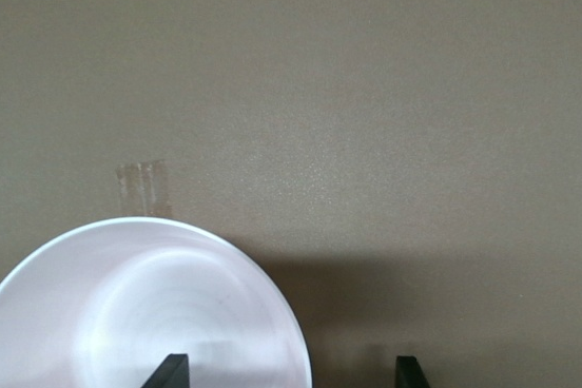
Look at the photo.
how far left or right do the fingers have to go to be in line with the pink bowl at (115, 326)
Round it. Left: 8cm.
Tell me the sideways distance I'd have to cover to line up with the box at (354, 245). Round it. Not in the image.
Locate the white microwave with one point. Not in frame.
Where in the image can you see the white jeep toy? Not in frame.
